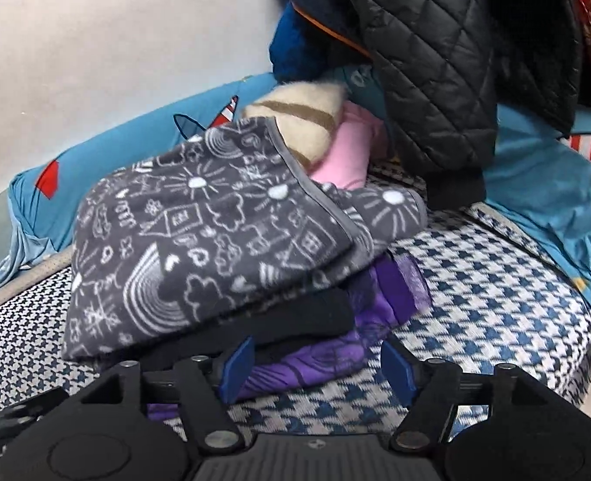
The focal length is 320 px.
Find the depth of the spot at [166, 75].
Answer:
22.1 in
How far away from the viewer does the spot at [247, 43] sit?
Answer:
23.8 in
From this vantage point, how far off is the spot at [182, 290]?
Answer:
7.8 in
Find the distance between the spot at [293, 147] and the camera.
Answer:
16.5 in
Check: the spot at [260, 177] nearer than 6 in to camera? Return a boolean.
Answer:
False
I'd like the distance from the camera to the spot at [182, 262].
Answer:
7.9 in
